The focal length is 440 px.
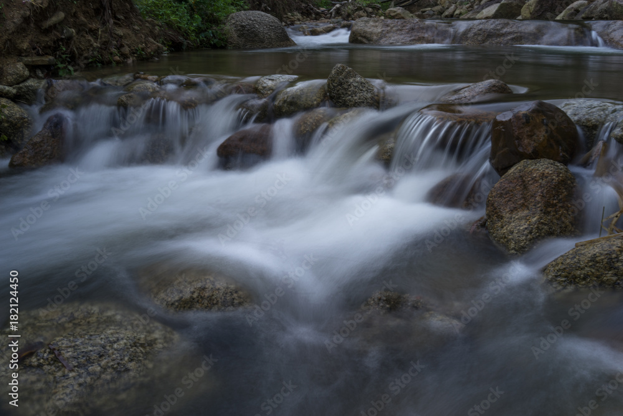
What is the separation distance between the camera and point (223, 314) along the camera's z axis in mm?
3035

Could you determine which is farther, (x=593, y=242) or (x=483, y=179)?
(x=483, y=179)

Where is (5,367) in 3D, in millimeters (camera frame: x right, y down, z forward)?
(-1685, 877, 2447)

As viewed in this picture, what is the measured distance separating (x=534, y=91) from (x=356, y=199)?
3.08 m

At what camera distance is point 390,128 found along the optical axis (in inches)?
216

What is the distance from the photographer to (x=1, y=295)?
3.22m

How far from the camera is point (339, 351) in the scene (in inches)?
109

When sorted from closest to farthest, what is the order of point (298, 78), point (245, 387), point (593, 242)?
point (245, 387) < point (593, 242) < point (298, 78)

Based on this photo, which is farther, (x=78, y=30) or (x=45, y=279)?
(x=78, y=30)

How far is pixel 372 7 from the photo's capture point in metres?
20.3

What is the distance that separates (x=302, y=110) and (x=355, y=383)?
168 inches

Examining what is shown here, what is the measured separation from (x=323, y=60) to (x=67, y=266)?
291 inches

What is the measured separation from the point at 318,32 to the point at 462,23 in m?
4.60

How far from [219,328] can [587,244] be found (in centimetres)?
255

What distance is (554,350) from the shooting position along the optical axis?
2.61m

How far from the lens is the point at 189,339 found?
2812 mm

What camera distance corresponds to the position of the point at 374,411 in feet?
7.80

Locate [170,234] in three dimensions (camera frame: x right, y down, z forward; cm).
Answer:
(-135, 25, 426)

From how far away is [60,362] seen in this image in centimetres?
247

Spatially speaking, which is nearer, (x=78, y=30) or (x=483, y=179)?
(x=483, y=179)

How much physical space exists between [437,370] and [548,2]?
16771 millimetres

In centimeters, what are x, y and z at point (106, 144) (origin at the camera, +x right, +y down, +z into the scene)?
(-300, -93, 652)

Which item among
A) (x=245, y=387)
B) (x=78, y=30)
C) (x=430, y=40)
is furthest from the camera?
(x=430, y=40)
